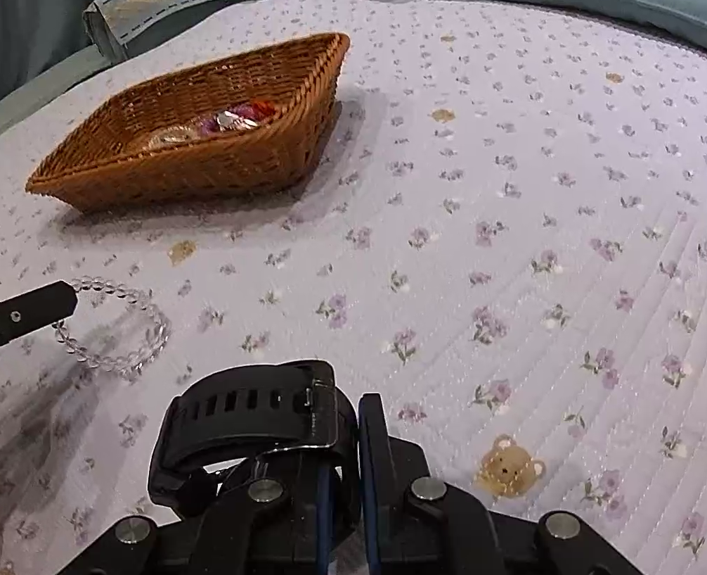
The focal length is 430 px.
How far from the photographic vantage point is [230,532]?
0.207ft

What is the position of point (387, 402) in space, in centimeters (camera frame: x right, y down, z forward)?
(1.3, 4.5, 16.5)

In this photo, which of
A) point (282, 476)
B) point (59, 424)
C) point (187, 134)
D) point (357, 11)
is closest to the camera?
point (282, 476)

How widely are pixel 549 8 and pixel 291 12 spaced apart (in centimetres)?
47.6

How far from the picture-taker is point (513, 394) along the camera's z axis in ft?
0.508

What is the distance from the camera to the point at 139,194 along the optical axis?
31.0cm

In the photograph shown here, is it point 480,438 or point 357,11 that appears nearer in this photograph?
point 480,438

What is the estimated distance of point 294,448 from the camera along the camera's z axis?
0.086 meters

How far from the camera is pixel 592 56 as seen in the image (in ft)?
1.289

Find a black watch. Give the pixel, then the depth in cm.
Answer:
(249,411), 9.0 cm

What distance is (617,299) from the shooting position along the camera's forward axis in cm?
17.2

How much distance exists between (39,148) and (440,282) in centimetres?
69.0

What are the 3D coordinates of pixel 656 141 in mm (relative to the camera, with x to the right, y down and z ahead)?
(255, -123, 284)

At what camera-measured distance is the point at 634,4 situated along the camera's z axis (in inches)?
15.92

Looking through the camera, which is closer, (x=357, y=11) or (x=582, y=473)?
(x=582, y=473)

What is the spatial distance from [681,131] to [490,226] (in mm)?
255

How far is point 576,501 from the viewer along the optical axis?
0.393 feet

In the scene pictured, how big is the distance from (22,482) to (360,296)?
0.205m

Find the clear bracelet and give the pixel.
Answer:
[123,330]

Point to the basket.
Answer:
(200, 136)
